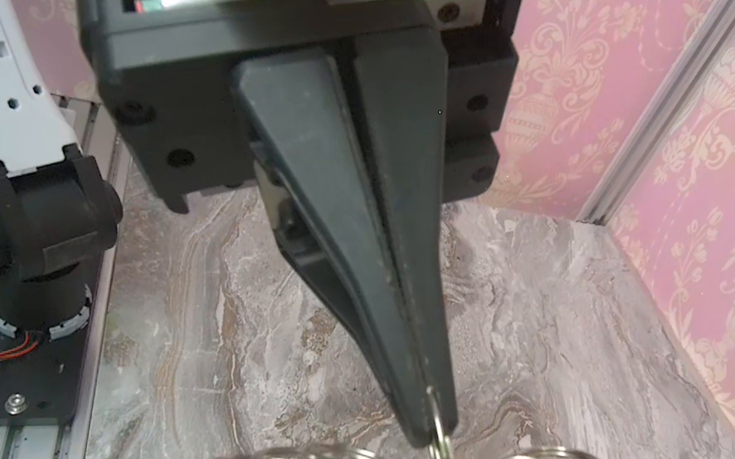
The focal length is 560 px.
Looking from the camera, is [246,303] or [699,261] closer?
[246,303]

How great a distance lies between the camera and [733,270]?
70.8cm

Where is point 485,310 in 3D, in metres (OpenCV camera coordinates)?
(0.149, 0.094, 0.672)

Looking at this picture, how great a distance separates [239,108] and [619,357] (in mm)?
686

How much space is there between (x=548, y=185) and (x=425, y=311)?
87.7 cm

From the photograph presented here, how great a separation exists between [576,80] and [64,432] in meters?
0.738

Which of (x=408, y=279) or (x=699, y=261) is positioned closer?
(x=408, y=279)

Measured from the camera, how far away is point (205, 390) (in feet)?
1.621

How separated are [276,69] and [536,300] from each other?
2.142ft

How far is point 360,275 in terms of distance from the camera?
11.5 centimetres

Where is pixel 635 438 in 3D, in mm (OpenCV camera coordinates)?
(309, 225, 586)

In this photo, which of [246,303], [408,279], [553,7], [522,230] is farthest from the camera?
[522,230]

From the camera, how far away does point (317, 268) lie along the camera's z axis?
15.5 cm

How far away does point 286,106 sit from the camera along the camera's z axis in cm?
12.1

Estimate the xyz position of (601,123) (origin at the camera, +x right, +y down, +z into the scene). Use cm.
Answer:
(37.4, -15.6, 86.8)

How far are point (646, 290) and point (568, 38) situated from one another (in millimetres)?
373

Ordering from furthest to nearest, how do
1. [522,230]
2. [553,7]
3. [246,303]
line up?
[522,230], [553,7], [246,303]

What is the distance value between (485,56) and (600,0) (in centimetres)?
70.1

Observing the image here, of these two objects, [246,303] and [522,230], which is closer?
[246,303]

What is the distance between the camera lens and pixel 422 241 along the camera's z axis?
11.8cm

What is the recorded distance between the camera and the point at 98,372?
483 mm

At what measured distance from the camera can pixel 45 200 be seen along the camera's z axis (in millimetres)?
408

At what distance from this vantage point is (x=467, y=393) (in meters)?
0.570
